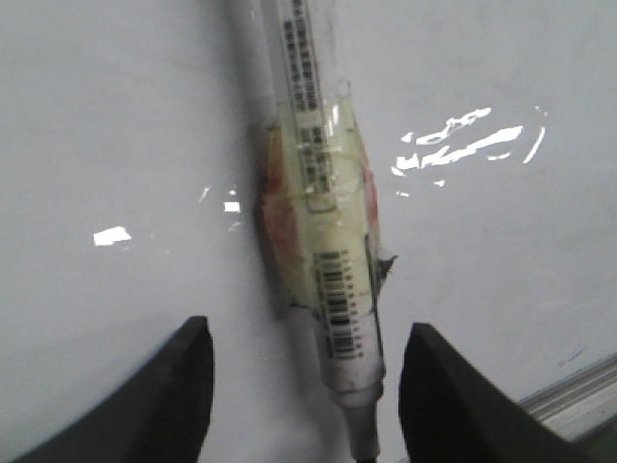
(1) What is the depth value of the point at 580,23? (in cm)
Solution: 17.2 centimetres
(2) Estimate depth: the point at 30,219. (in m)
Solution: 0.116 metres
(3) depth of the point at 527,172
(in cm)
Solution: 16.9 centimetres
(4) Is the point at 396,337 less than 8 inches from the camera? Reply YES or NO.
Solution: YES
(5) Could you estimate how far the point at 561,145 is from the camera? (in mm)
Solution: 174 millimetres
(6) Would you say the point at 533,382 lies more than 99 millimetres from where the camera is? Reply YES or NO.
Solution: YES
